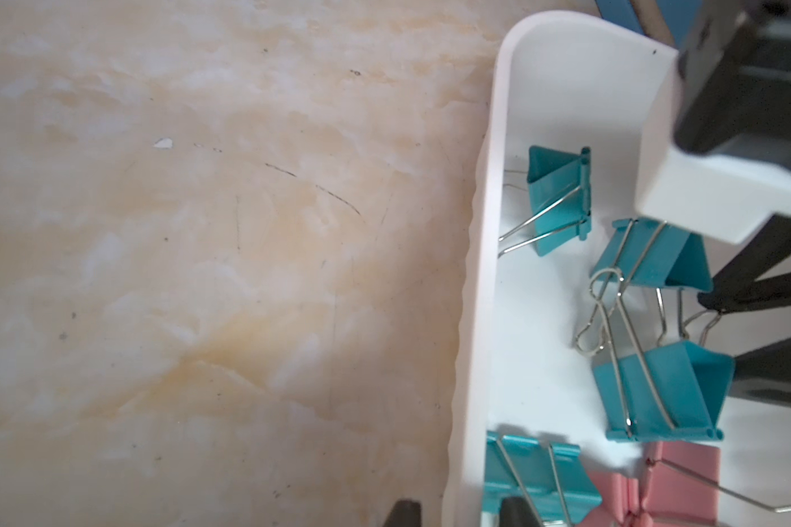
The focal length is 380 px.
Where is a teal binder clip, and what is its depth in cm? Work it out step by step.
Position in the image: (560, 197)
Edges: (544, 148), (544, 254)
Span in pixels = 254 - 148 = 106 px
Physical span ~ 5.0 cm
Depth = focal length * physical span / span in pixels = 380 * 5.0 / 106 = 17.9 cm
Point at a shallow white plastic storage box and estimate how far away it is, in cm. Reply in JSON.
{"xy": [579, 73], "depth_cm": 18.8}
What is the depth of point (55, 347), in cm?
13.2
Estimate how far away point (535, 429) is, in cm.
16.5
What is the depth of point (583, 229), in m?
0.18
